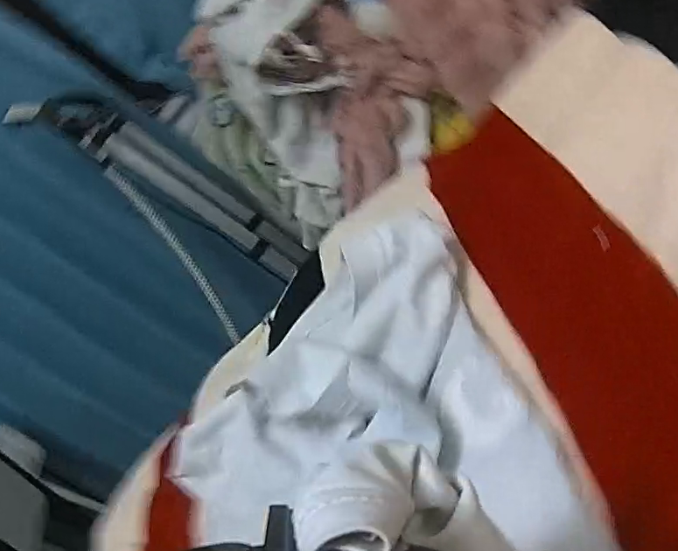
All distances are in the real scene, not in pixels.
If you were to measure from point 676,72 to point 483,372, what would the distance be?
234 mm

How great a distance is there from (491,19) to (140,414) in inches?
58.91

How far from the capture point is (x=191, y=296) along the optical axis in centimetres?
170.9

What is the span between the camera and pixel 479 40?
0.879 metres

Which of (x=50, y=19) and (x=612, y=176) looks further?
(x=50, y=19)

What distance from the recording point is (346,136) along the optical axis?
1.103m

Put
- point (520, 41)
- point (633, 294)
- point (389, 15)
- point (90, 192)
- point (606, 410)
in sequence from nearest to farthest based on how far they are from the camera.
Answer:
point (606, 410)
point (633, 294)
point (520, 41)
point (389, 15)
point (90, 192)

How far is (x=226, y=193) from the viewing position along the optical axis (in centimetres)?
142.7

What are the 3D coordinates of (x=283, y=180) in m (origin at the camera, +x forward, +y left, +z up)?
(1.247, 0.107, 0.185)

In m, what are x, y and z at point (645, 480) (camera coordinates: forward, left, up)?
(0.233, -0.126, -0.079)

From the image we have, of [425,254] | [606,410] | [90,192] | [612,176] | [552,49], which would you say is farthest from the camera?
[90,192]

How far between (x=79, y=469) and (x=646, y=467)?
200.4cm

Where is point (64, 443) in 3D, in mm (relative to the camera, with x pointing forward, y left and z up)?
(1859, 866, -515)

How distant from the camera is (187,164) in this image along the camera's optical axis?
4.547ft

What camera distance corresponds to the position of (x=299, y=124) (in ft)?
3.753

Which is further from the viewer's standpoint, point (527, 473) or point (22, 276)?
point (22, 276)

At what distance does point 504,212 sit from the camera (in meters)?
0.418

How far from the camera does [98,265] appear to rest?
1644mm

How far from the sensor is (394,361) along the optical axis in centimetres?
38.5

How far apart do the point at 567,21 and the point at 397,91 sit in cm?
57.9

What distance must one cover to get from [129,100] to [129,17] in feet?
0.684

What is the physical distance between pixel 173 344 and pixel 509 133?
1.455 m

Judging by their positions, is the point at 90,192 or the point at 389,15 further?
the point at 90,192
